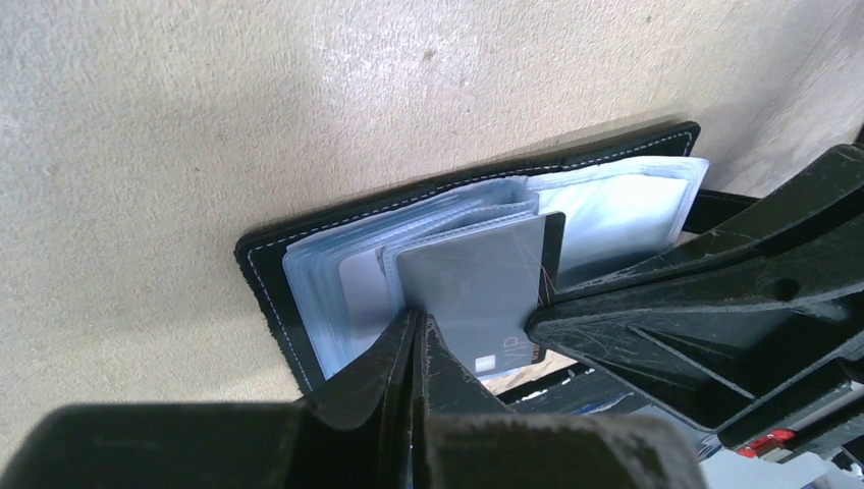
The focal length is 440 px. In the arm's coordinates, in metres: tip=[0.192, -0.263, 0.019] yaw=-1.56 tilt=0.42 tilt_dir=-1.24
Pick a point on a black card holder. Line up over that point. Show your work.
Black card holder: pixel (667, 140)
Spot straight below the gripper: (399, 288)
Error right in the image ≈ 0.098 m
Error up in the image ≈ 0.045 m
Image right, in the arm's axes = (cos(yaw), sin(yaw)) = (cos(-1.56), sin(-1.56)) = (0.011, -1.000)
Image up, in the arm's axes = (-sin(yaw), cos(yaw)) = (1.000, 0.011)
Move = error right · image right + error up · image up = 0.098 · (0.011, -1.000) + 0.045 · (1.000, 0.011) = (0.046, -0.098) m
Goal = tip + move = (0.192, -0.263) + (0.046, -0.098) = (0.238, -0.361) m
Distance to move = √(0.046² + (-0.098)²) = 0.108 m
Lined up to begin with (within 0.02 m)? 0.108 ≥ 0.02, so no
